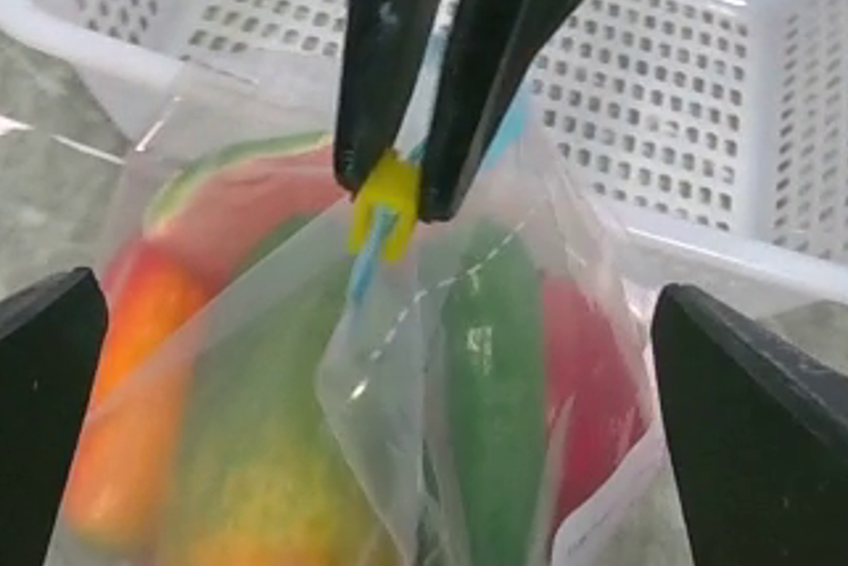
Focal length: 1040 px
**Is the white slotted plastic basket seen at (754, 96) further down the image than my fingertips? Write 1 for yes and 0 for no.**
0.

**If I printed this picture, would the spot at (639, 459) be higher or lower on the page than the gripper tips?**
In the picture, the spot at (639, 459) appears lower than the gripper tips.

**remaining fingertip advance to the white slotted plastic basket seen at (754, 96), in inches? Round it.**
About 11 inches along the axis.

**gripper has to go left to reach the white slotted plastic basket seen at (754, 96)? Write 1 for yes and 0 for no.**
0

